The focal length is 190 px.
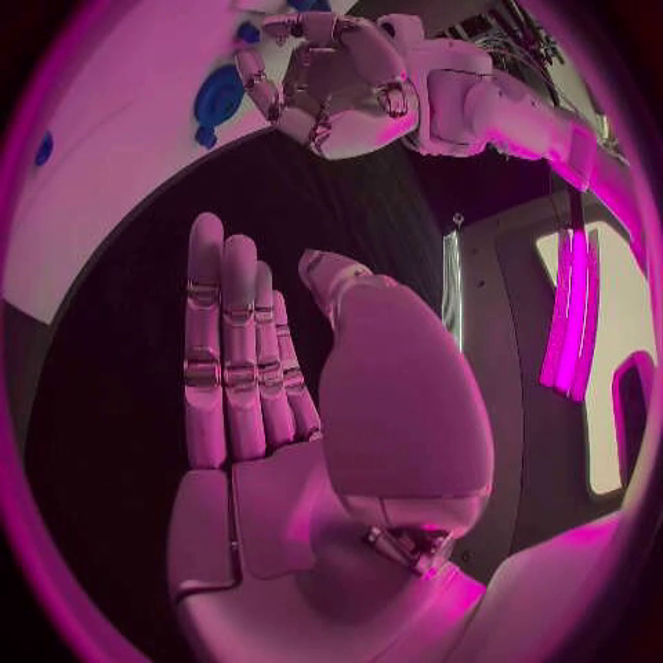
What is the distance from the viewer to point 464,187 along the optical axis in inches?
72.83

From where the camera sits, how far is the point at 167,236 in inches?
6.52

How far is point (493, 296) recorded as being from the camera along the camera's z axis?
1.571m

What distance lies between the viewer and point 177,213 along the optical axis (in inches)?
6.73

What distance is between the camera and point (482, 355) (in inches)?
58.41

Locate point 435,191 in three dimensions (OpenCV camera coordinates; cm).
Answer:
(149.9, -153.4, 205.8)

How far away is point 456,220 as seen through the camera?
2233 millimetres

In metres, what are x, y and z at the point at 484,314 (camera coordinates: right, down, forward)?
(1.714, -0.139, 1.619)

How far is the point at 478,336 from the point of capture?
1595 mm

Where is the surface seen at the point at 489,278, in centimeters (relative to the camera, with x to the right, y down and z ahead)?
(190.9, -48.7, 167.7)

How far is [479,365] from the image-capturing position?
1.476 m

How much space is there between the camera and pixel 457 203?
2053 millimetres
